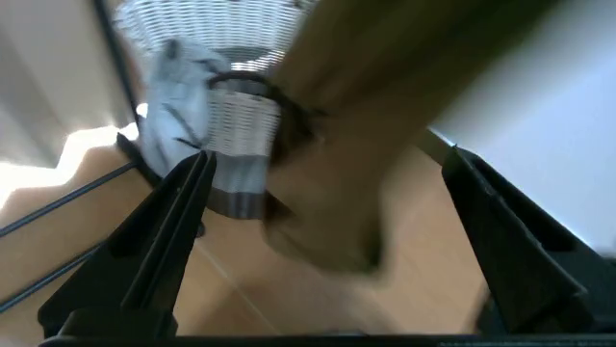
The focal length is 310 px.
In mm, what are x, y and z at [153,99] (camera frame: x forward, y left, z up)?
(452, 214, 103)

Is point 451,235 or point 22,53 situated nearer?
point 22,53

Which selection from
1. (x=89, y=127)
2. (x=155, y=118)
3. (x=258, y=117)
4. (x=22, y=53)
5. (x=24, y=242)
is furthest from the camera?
(x=89, y=127)

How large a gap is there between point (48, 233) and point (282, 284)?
57.3 centimetres

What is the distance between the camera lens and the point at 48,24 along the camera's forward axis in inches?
24.38

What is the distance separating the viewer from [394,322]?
81.0cm

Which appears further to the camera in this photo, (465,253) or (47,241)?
(465,253)

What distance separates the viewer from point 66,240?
754mm

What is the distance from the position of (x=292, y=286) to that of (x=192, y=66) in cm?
58.4

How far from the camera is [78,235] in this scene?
0.765 metres

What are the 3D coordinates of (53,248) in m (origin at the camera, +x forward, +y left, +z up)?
(0.739, 0.587, -0.178)

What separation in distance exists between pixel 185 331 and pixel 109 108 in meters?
0.599

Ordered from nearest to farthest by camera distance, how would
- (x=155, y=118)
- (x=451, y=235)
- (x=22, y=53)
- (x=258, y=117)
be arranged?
1. (x=155, y=118)
2. (x=258, y=117)
3. (x=22, y=53)
4. (x=451, y=235)

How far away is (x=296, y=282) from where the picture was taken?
0.816 metres

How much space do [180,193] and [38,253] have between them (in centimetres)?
82.3

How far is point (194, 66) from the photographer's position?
450 mm

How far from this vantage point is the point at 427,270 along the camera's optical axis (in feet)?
2.962

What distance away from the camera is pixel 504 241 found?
0.128 meters

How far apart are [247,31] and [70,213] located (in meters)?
0.627

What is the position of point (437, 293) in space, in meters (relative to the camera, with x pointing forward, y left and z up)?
(0.869, -0.368, -0.334)

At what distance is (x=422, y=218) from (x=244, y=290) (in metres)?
0.581

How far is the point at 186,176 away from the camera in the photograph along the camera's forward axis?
156mm

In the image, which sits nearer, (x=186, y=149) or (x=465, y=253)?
(x=186, y=149)
